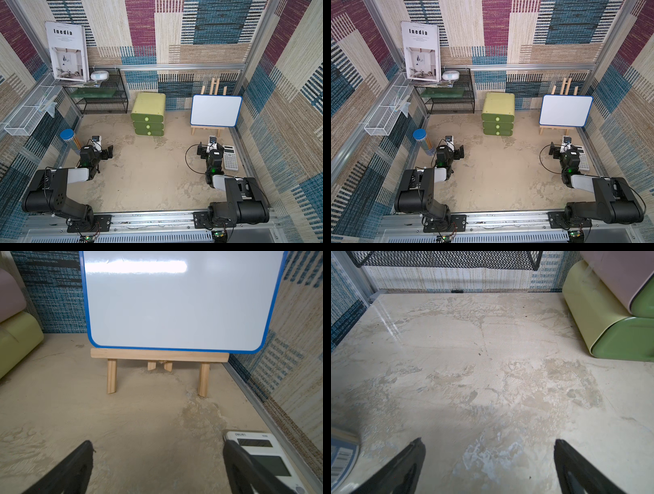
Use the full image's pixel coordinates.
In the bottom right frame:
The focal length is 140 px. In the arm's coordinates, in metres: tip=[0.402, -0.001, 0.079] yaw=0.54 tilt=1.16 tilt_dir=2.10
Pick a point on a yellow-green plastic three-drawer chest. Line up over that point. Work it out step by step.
Yellow-green plastic three-drawer chest: pixel (638, 341)
Going straight down, the gripper lands at: (489, 460)
Gap right in the picture ≈ 0.210 m
Gap up in the picture ≈ 0.127 m
Picture right, in the arm's axes = (cos(yaw), sin(yaw)) = (cos(0.54), sin(0.54)) = (0.858, 0.514)
Picture up, in the arm's axes = (-sin(yaw), cos(yaw)) = (-0.514, 0.858)
Move = gap right * picture right + gap up * picture up = 0.210 * (0.858, 0.514) + 0.127 * (-0.514, 0.858) = (0.115, 0.217) m
Target = tip + move = (0.402, -0.001) + (0.115, 0.217) = (0.517, 0.216) m
Length of the move = sqrt(0.115^2 + 0.217^2) = 0.246 m
Lined up already (within 0.02 m)? 0.246 >= 0.02, so no
